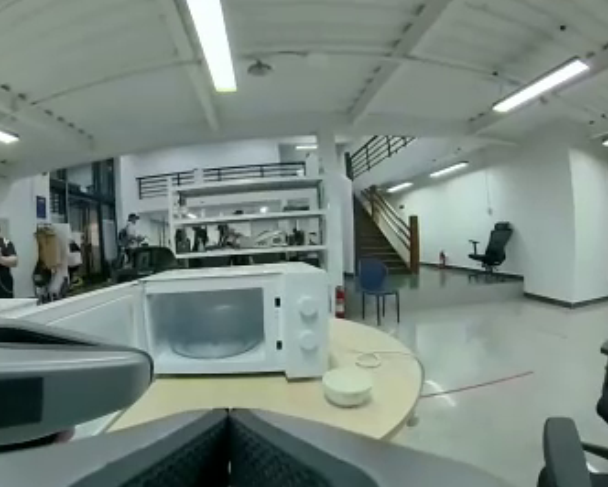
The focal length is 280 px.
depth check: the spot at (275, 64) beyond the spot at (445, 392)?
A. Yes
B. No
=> A
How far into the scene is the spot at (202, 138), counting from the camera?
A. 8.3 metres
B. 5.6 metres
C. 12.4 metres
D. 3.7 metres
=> D
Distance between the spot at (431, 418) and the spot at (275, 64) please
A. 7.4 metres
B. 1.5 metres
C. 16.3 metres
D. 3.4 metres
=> D
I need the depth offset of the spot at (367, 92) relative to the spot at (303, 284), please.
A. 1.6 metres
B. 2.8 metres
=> B
